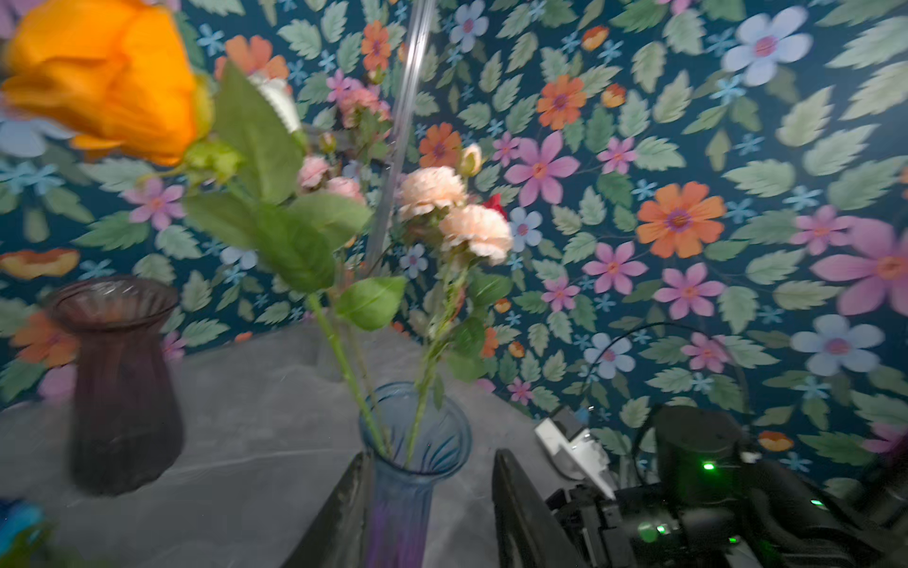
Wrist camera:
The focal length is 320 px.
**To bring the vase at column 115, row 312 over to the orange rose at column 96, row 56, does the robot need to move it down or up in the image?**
up

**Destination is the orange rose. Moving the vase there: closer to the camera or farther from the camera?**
closer

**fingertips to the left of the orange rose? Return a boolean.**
false

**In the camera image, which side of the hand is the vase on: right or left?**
left

